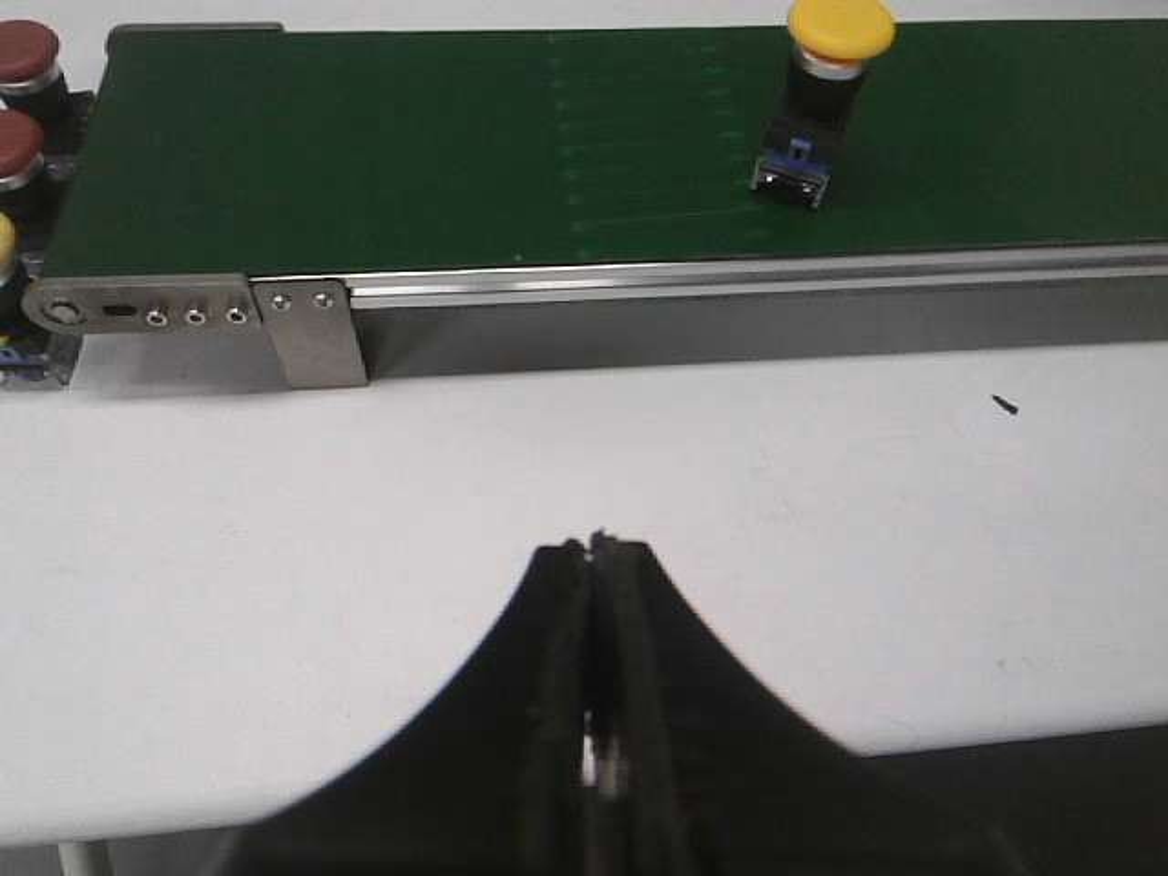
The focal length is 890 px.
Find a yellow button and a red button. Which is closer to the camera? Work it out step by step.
Yellow button: at (862, 28), depth ≈ 32.2 cm
Red button: at (22, 137), depth ≈ 36.1 cm
Compare the depths: 32.2 < 36.1
Answer: yellow button
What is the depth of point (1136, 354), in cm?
42.3
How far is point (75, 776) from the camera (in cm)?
29.9
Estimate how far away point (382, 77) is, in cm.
40.1
